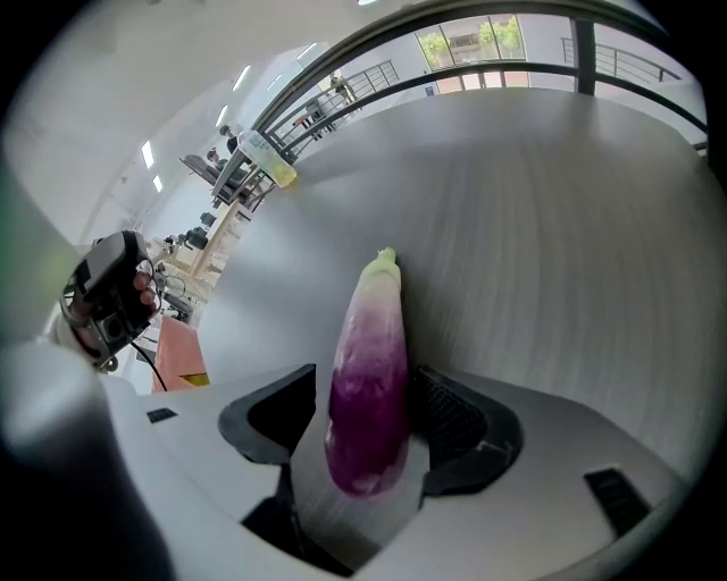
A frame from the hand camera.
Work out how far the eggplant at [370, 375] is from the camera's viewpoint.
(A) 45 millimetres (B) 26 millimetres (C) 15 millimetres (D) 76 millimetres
(D)
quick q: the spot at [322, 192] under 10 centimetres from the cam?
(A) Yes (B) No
(B)
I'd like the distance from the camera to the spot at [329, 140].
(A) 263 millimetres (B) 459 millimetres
(B)
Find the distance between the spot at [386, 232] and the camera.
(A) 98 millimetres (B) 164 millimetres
(B)
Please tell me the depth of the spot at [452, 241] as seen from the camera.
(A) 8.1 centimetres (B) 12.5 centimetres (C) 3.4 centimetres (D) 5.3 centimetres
(B)
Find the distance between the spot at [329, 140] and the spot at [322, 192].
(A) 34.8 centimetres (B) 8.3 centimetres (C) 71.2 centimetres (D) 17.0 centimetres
(A)
